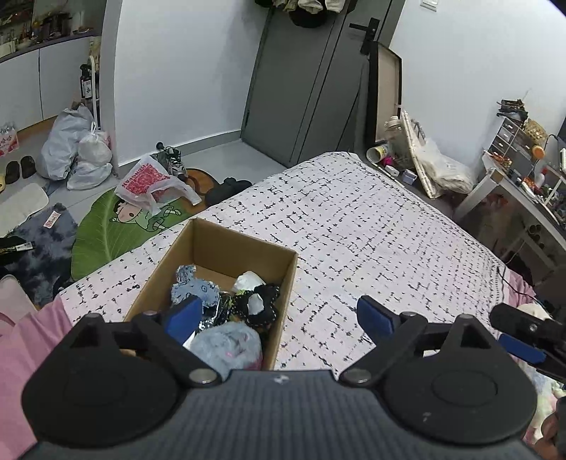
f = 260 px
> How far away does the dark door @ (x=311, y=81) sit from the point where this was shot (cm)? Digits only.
129.0
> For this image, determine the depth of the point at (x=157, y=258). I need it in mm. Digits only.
380
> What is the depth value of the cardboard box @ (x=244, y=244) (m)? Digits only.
0.356
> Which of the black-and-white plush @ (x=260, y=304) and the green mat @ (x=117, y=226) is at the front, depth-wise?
black-and-white plush
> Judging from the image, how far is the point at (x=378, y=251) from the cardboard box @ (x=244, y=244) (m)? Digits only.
0.300
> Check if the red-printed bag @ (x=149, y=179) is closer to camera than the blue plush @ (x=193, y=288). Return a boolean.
false
